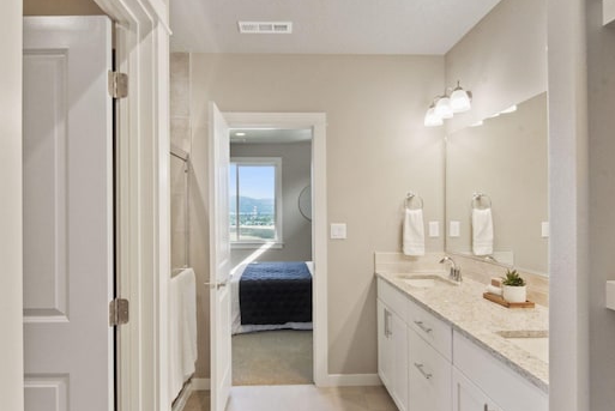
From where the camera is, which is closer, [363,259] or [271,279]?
[363,259]

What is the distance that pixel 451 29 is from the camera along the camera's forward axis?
281cm

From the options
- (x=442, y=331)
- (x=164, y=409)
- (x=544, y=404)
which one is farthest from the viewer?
(x=442, y=331)

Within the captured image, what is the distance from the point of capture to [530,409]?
1.22m

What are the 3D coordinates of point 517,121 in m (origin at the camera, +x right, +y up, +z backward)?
(1.18, 0.47, -2.31)

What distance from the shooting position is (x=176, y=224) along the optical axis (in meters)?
2.94

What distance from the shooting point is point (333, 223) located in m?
3.18

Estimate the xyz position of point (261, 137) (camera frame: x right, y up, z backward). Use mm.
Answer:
(-743, 1106, -6543)

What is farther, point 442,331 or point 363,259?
point 363,259

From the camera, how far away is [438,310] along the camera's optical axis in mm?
1943

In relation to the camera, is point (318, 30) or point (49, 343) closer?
point (49, 343)

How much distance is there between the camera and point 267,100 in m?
3.16

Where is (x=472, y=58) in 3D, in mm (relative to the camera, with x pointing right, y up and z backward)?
(1131, 1008, -2800)

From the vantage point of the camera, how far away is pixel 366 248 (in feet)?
10.5

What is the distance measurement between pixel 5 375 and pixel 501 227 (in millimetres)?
2491

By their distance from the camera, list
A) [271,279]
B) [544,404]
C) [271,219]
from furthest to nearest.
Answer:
[271,219]
[271,279]
[544,404]

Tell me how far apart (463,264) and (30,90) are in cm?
275

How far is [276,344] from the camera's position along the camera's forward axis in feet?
13.3

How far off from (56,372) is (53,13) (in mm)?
1206

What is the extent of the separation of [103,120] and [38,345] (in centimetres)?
74

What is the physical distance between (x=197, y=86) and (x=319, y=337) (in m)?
2.17

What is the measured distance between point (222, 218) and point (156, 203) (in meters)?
1.30

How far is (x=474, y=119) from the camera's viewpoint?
281 cm
